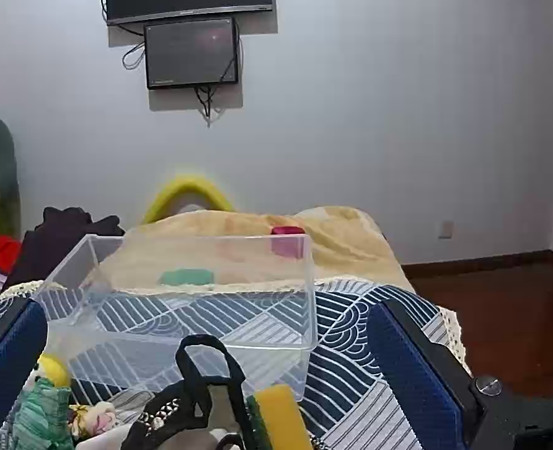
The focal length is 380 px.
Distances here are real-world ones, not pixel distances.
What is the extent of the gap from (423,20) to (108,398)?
6.112ft

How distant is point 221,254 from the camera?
0.409 meters

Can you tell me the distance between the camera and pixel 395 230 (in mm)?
1860

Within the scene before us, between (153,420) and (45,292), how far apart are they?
192mm

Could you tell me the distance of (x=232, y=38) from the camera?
1.448 m

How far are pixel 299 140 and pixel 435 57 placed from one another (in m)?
0.790

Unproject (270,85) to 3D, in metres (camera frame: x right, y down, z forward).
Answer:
(-0.013, -0.600, 1.595)

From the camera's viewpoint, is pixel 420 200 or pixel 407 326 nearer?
pixel 407 326

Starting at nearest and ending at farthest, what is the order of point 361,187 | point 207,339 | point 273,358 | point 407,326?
point 407,326 < point 207,339 < point 273,358 < point 361,187

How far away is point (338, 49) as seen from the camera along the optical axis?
155.9cm

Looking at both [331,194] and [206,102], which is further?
[331,194]

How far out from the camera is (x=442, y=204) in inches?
72.02

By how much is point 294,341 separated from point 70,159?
1.672 m

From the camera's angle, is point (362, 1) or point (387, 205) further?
point (387, 205)

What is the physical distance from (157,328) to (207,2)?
57.65 inches

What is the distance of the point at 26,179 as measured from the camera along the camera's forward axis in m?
1.641

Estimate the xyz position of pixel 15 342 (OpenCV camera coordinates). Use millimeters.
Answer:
(-68, 33, 81)

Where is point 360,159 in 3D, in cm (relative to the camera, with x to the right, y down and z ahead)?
(39.3, -29.5, 172.8)

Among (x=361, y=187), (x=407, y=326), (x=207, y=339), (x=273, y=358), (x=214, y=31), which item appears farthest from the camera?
(x=361, y=187)

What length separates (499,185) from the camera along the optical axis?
1.819 metres

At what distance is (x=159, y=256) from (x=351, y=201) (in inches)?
57.86

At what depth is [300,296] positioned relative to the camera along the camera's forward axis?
16.57 inches

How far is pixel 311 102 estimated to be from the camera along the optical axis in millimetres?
1629
